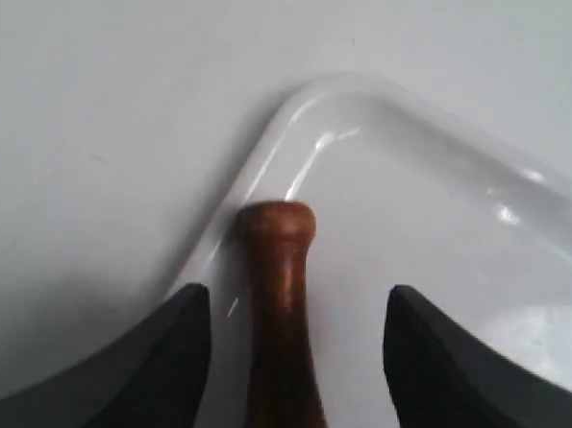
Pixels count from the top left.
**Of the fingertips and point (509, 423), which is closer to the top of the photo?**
the fingertips

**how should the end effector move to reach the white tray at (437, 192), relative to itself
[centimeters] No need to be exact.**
right by 5 centimetres; up by 2 centimetres; forward by 5 centimetres

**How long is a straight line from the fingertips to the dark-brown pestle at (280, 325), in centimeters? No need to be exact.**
approximately 1 centimetre

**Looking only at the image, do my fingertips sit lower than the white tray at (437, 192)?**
yes

